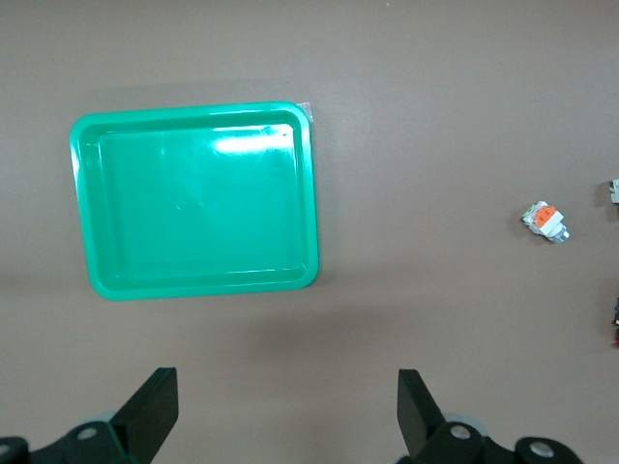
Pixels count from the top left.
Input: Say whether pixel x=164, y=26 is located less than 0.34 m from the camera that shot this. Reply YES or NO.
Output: NO
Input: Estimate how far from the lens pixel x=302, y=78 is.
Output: 0.531 m
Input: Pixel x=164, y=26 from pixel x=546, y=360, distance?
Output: 0.760 m
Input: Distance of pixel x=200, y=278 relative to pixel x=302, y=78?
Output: 0.325 m
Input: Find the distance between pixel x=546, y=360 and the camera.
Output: 0.586 m
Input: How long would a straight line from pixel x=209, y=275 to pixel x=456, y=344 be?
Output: 0.396 m
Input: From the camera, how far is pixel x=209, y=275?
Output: 0.561 m
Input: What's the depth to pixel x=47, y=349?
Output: 0.578 m
